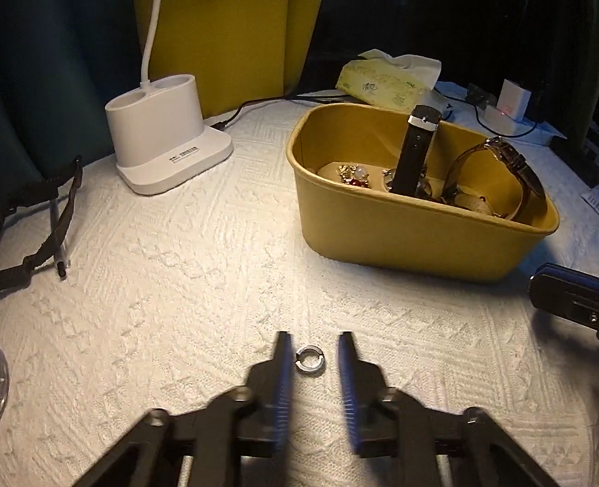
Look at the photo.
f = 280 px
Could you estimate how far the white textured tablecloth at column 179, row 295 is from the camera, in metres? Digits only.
0.144

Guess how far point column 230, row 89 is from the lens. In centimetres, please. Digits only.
30.5

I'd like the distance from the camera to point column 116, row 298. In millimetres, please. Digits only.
140

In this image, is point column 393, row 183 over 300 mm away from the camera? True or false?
false

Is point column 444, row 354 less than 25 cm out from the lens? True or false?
true

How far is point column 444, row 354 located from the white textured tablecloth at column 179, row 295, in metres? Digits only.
0.142

